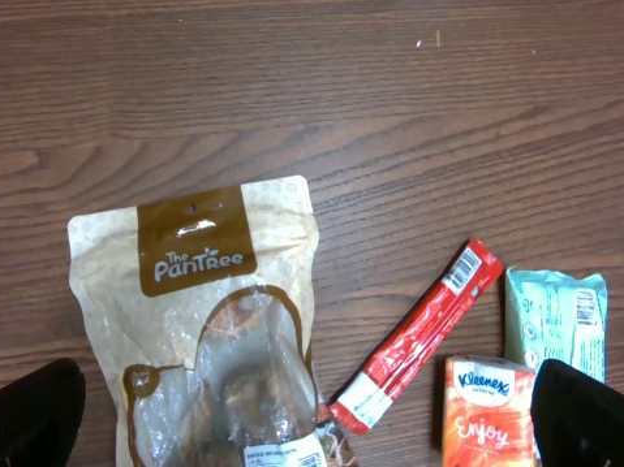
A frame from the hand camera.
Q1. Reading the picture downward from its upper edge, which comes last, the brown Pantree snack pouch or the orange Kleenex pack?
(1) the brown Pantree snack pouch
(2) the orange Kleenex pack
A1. 2

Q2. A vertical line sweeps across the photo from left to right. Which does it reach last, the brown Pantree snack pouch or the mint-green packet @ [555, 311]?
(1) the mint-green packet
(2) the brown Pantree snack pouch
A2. 1

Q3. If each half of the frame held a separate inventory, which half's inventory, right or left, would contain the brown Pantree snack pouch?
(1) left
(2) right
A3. 1

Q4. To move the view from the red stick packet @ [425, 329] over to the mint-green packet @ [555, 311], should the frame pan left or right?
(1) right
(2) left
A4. 1

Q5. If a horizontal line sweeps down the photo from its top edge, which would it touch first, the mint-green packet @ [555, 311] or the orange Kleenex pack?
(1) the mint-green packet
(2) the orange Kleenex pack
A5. 1

